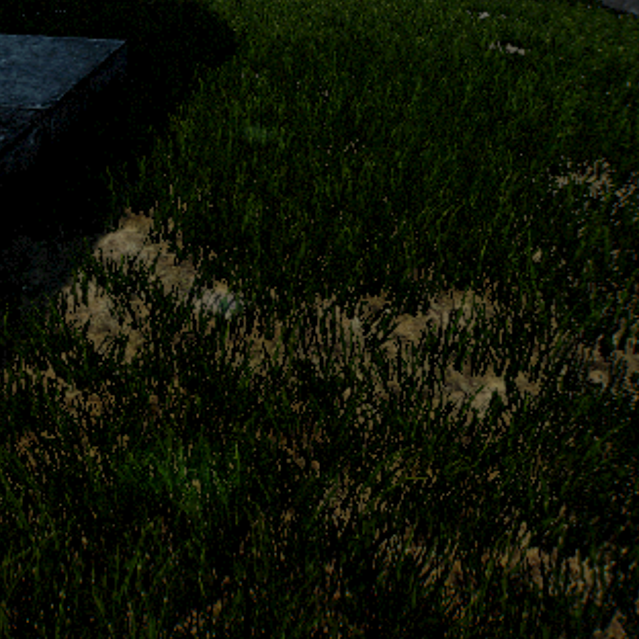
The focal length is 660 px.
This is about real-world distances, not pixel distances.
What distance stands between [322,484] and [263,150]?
5143mm

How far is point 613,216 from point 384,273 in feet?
9.32

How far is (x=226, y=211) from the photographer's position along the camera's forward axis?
594 centimetres

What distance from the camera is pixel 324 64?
1214 cm

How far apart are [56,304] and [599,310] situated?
394cm

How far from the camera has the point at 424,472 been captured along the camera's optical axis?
3.84 metres

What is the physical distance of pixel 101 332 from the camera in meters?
4.87

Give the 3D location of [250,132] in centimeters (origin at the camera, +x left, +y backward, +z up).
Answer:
(88, -807, 242)

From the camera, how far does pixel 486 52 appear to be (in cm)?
1333

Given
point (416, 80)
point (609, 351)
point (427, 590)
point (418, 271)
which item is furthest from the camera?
point (416, 80)

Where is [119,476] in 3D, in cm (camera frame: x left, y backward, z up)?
(103, -342, -77)

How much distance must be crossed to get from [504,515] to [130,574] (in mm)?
1860

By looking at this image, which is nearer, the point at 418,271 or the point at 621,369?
the point at 621,369

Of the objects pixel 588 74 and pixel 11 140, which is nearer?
pixel 11 140

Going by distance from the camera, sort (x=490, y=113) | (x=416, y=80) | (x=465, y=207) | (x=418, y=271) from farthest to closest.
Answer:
(x=416, y=80), (x=490, y=113), (x=465, y=207), (x=418, y=271)

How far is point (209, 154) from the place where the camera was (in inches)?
286

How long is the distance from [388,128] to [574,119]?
108 inches

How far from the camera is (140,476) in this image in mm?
3434

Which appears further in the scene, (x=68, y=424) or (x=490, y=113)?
(x=490, y=113)

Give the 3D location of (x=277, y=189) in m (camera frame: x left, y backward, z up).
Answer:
(0.45, -6.76, 1.40)

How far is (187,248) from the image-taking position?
18.9ft

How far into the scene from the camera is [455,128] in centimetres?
892

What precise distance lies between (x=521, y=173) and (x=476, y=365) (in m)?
3.75
